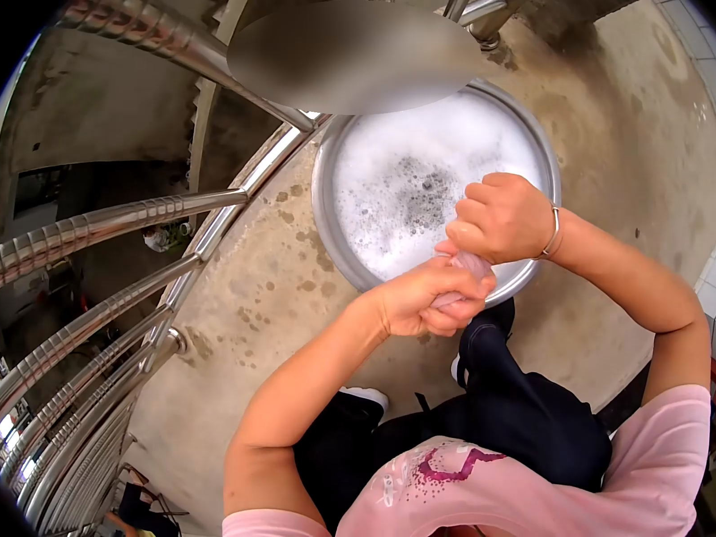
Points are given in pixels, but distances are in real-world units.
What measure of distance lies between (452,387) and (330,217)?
1.580 feet

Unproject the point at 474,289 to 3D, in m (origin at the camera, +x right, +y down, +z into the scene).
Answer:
(0.099, 0.017, 0.220)

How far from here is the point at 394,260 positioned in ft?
1.42

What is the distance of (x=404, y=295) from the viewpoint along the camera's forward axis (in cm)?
24.2

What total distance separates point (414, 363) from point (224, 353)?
467 millimetres

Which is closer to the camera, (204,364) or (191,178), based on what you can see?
(204,364)

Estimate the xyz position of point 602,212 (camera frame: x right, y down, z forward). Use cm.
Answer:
(54.1, -13.9, 42.7)

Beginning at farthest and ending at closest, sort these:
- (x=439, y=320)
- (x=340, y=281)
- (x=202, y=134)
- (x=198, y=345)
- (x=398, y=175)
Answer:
1. (x=202, y=134)
2. (x=198, y=345)
3. (x=340, y=281)
4. (x=398, y=175)
5. (x=439, y=320)

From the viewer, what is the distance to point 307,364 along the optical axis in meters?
0.25

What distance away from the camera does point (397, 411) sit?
0.63m

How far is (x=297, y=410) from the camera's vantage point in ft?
0.79

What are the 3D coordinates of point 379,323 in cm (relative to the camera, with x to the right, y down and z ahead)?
(2.1, 5.3, 26.3)

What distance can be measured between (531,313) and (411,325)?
42.7 centimetres

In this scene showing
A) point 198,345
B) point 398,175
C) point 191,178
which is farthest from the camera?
point 191,178

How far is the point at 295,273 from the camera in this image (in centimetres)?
53.6

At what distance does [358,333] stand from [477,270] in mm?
126

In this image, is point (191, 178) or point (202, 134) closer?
point (202, 134)

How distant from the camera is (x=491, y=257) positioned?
8.59 inches

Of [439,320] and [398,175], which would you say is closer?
[439,320]

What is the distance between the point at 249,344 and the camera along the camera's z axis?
60.3cm

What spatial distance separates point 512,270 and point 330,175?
0.32 meters

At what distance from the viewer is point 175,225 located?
2557 mm

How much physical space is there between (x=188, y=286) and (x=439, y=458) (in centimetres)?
41.9
